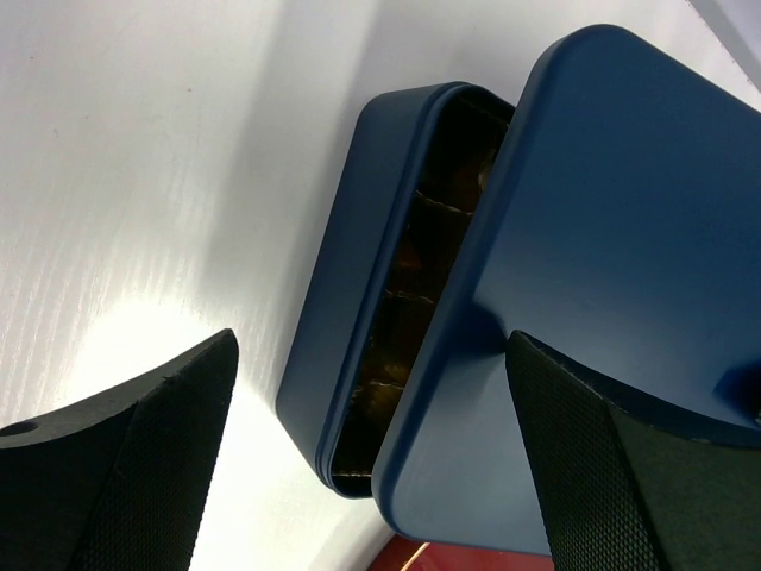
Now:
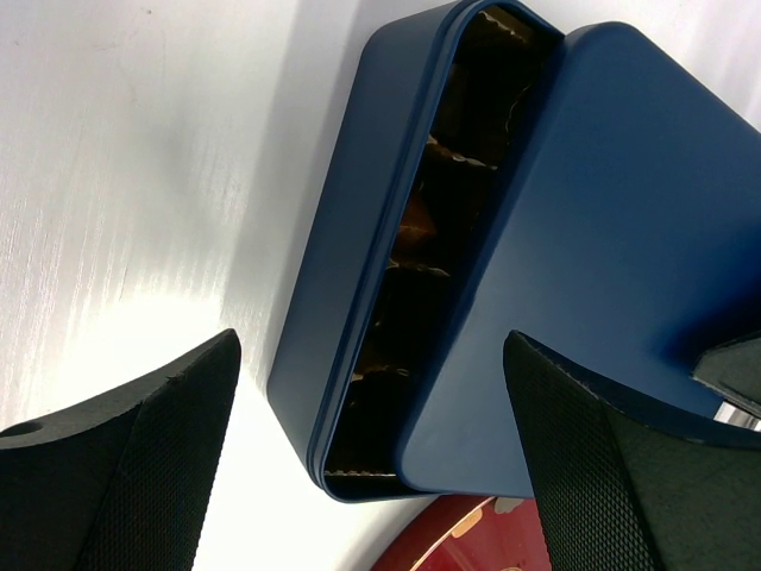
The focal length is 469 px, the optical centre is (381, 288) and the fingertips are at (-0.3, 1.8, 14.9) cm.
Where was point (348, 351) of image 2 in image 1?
[352, 366]
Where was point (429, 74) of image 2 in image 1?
[415, 143]
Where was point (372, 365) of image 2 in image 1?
[372, 380]
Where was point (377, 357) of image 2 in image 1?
[376, 373]
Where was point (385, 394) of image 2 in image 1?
[384, 405]
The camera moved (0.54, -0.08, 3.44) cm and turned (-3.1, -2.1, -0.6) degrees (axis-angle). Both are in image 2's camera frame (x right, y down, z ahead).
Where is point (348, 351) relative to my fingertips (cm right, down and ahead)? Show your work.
Match in image 1: (352, 366)
Lens distortion: small, but the shift is too small to rely on once the turn is undone
Depth by eye ≈ 15.4 cm
Right of the camera = (x − centre x) × depth ÷ focal length = (348 − 381) × 15.4 ÷ 469 = -1.1 cm
Down from the camera = (y − centre y) × depth ÷ focal length = (351 − 288) × 15.4 ÷ 469 = 2.1 cm
Offset = (right, down, depth) − fingertips = (-1.1, 2.1, 15.4) − (-0.3, 1.8, 14.9) = (-0.8, 0.3, 0.5) cm
Between the fingers? yes
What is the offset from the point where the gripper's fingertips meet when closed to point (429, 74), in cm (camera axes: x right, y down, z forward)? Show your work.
Match in image 1: (415, 143)
Lens distortion: small
Without the rotation = (415, 143) rotated by (3.1, 2.1, 0.6) degrees = (435, 115)
Shift in y = 115 − 74 = 41 px
Pixels from centre = 115 − 288 = -173 px
Depth = (focal length × move down − pixels from centre × move ahead) ÷ shift = (469 × (-0.08) − (-173) × 3.44) ÷ 41 = (-37.52 − (-595.12)) ÷ 41 = 557.6 ÷ 41 = 13.6 cm
Right of the camera = (x − centre x) × depth ÷ focal length = (429 − 381) × 13.6 ÷ 469 = 1.4 cm
Down from the camera = (y − centre y) × depth ÷ focal length = (74 − 288) × 13.6 ÷ 469 = -6.2 cm
Offset = (right, down, depth) − fingertips = (1.4, -6.2, 13.6) − (-0.3, 1.8, 14.9) = (1.7, -8.0, -1.3) cm
Between the fingers? no
